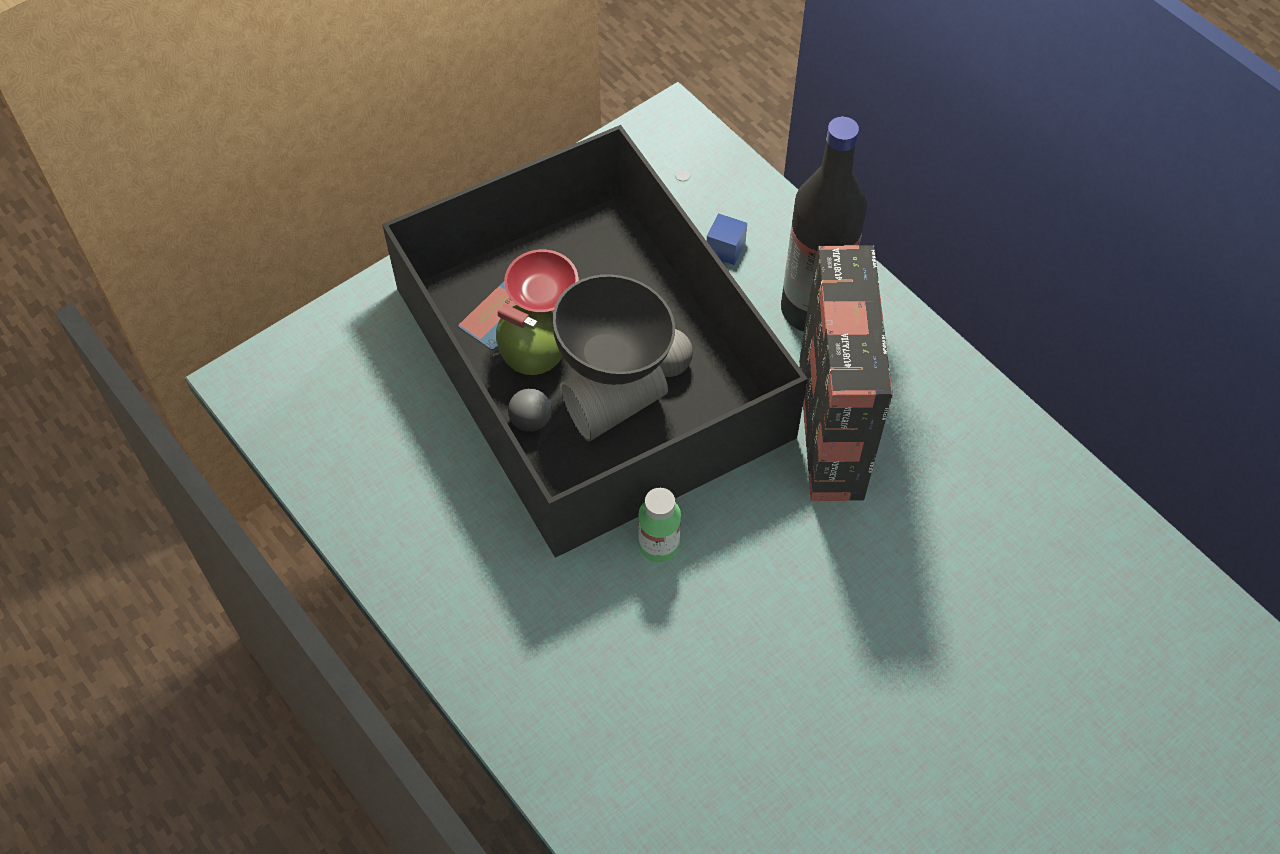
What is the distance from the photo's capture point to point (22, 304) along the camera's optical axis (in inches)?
99.29

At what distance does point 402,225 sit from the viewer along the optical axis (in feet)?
5.461

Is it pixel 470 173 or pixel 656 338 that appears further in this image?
pixel 470 173

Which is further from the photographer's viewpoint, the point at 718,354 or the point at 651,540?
the point at 718,354

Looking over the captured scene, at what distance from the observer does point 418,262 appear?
172.9 centimetres

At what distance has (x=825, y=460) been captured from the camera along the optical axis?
1.535 meters

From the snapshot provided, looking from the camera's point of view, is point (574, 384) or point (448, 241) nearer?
point (574, 384)

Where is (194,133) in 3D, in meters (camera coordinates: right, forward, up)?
(-0.505, 1.701, 0.333)

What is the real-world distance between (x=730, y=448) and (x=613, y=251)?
0.329 metres

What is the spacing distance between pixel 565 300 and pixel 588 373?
95mm

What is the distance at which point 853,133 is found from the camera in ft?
4.862

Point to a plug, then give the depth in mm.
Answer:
[516,317], 1618 mm

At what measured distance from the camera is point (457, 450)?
164.3 centimetres

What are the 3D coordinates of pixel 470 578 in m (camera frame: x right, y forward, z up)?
(-0.176, 1.563, -0.158)

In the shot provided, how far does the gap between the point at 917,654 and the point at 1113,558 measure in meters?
0.241

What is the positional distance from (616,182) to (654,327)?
0.865ft

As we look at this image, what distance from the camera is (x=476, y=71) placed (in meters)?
1.946

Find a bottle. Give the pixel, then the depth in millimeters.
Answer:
(823,217), 1557 millimeters

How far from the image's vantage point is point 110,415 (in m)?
2.409
